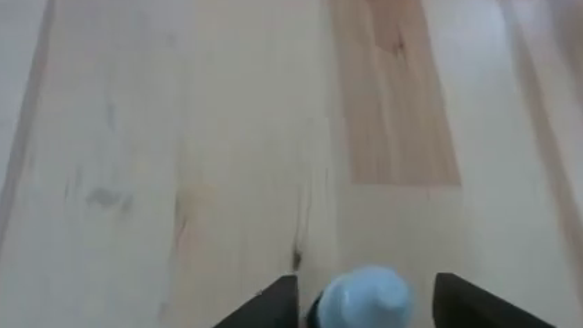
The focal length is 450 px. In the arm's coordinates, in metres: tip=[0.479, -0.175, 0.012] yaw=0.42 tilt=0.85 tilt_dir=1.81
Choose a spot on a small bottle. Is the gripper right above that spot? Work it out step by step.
Small bottle: at (359, 313)
Spot straight below the gripper: (352, 316)
Error right in the picture: about -0.006 m
Error up in the picture: about -0.008 m
Picture right, in the arm's axes = (cos(yaw), sin(yaw)) = (cos(0.42), sin(0.42)) = (0.913, 0.408)
Picture up, in the arm's axes = (-sin(yaw), cos(yaw)) = (-0.408, 0.913)
Move = error right * picture right + error up * picture up = -0.006 * (0.913, 0.408) + (-0.008) * (-0.408, 0.913) = (-0.002, -0.010) m
Target = tip + move = (0.479, -0.175) + (-0.002, -0.010) = (0.477, -0.185) m
Length of the move = sqrt((-0.002)^2 + (-0.010)^2) = 0.010 m
Lined up (within 0.02 m)? 0.010 < 0.02, so yes
